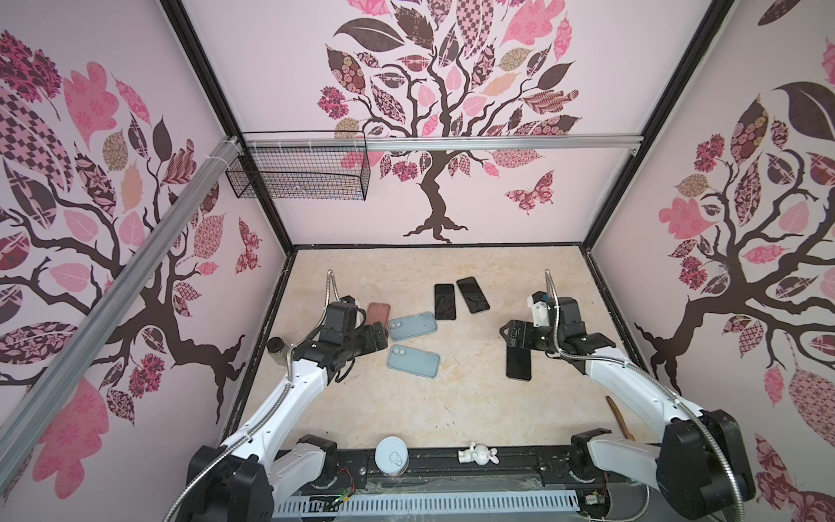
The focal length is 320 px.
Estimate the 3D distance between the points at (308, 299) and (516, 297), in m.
0.710
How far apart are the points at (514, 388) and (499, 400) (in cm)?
5.9
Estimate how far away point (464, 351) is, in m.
0.945
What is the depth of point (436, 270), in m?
1.163
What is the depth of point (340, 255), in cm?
122.1
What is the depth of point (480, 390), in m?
0.882
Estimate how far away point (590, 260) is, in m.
1.250
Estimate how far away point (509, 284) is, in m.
1.123
